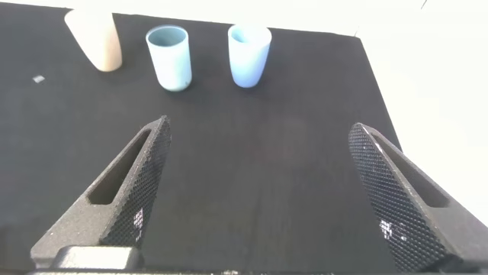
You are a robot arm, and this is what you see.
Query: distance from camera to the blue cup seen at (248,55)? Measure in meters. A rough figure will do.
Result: Around 0.44 meters.
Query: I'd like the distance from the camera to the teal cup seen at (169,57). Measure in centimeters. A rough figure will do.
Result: Estimated at 42 centimeters.
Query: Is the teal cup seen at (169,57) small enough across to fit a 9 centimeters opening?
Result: yep
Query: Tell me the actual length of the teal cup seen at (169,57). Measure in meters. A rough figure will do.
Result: Estimated 0.12 meters.
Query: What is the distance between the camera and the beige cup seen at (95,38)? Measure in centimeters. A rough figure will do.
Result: The depth is 45 centimeters.
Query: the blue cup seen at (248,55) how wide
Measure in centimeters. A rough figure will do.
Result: I'd put it at 7 centimeters.
